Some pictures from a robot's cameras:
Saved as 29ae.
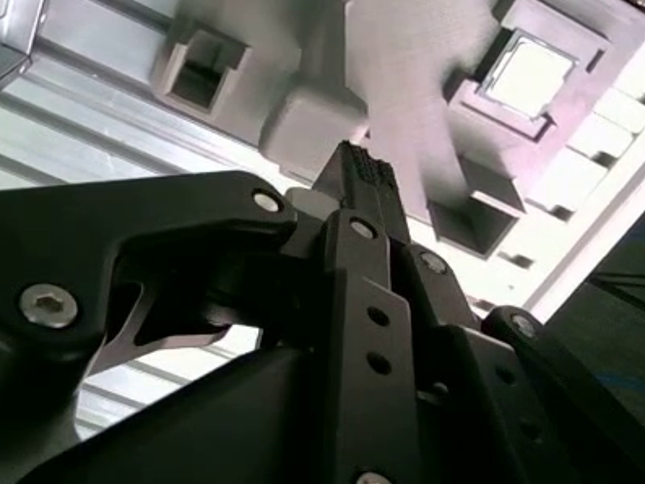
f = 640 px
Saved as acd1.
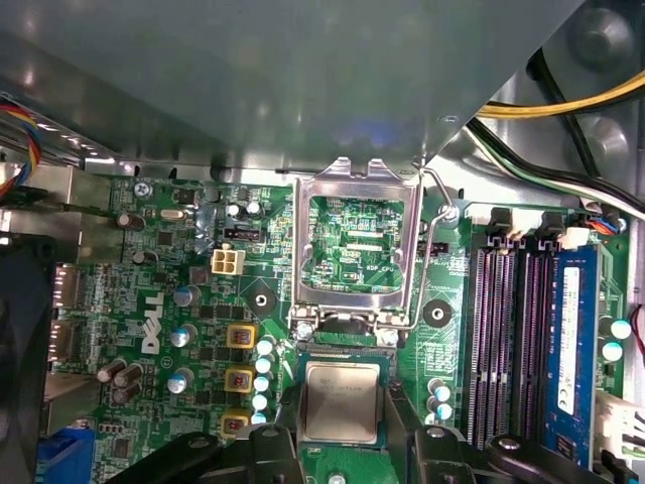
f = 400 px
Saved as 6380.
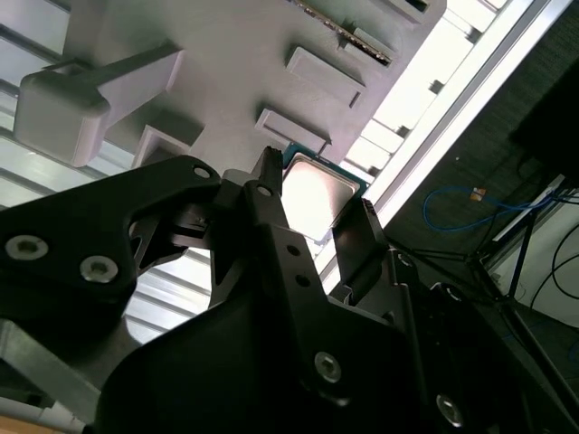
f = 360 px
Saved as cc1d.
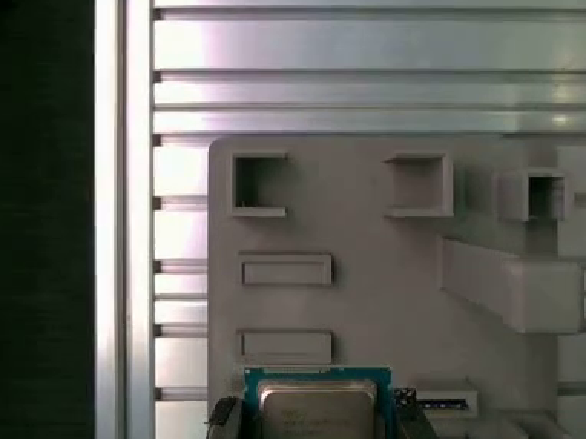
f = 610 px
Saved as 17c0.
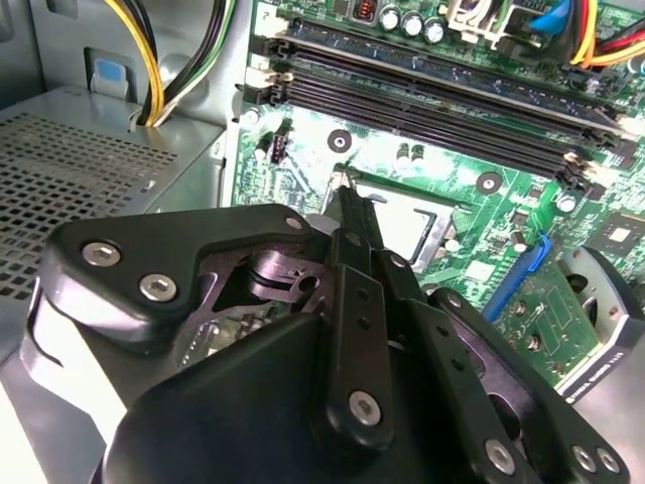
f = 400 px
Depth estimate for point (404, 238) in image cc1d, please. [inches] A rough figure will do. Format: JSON {"value_in": 15}
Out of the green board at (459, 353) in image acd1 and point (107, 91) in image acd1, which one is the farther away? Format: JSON {"value": "green board at (459, 353) in image acd1"}
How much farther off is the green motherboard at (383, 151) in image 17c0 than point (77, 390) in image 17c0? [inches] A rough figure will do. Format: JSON {"value_in": 5}
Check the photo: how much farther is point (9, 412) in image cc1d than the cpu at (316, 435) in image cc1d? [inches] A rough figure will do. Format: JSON {"value_in": 42}
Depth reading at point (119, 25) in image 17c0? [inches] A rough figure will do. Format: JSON {"value_in": 7}
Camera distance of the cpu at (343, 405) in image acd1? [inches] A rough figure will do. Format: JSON {"value_in": 6}
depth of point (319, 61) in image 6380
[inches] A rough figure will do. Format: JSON {"value_in": 10}
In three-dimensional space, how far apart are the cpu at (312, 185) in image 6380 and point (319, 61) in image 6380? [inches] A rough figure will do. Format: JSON {"value_in": 5}
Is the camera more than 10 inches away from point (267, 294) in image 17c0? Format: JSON {"value": false}
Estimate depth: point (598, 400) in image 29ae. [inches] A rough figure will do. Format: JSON {"value_in": 4}
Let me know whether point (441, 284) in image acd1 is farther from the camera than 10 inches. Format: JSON {"value": false}
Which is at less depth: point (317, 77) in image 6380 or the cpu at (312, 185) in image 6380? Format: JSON {"value": "cpu at (312, 185) in image 6380"}
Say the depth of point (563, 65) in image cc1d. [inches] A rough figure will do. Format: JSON {"value_in": 15}
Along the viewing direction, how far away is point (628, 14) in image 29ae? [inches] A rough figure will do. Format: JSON {"value_in": 12}
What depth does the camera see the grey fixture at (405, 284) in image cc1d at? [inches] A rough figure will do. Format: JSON {"value_in": 15}
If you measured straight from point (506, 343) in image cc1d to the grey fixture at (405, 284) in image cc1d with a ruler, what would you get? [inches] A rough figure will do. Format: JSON {"value_in": 3}
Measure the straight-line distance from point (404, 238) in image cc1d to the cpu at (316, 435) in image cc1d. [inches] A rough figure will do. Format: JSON {"value_in": 9}
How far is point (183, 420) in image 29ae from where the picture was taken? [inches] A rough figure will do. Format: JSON {"value_in": 3}
